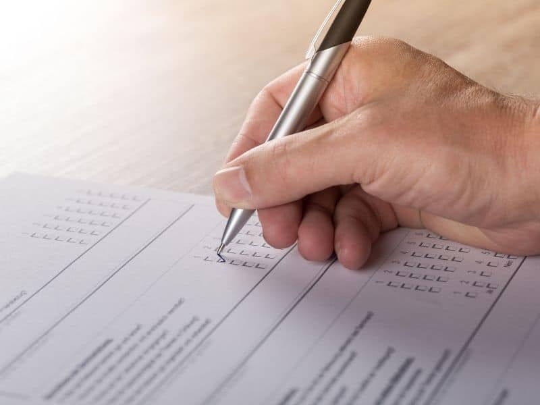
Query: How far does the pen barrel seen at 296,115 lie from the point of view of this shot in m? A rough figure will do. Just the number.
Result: 0.48
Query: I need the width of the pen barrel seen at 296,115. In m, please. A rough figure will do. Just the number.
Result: 0.01
